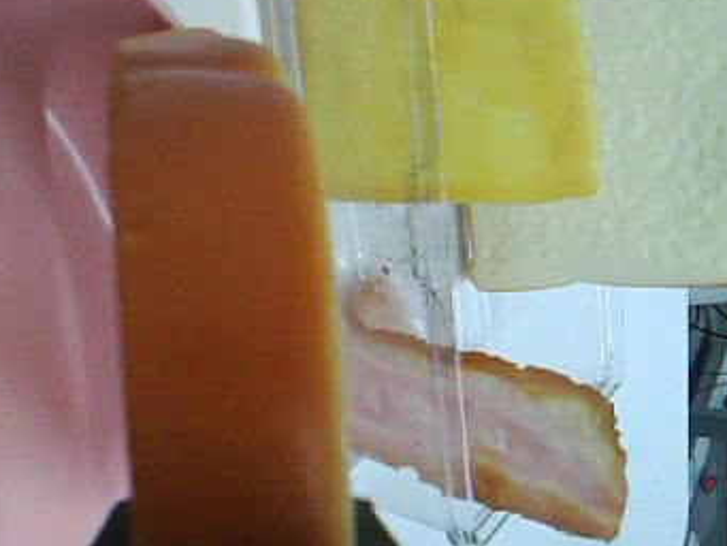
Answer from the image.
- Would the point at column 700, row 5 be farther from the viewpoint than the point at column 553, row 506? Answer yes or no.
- yes
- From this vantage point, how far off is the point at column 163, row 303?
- about 8.0 centimetres
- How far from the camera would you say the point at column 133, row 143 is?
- about 8.3 centimetres
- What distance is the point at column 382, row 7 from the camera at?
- about 26.3 centimetres
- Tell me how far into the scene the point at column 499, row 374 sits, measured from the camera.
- about 27.8 centimetres
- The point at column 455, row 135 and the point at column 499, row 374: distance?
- about 6.3 centimetres
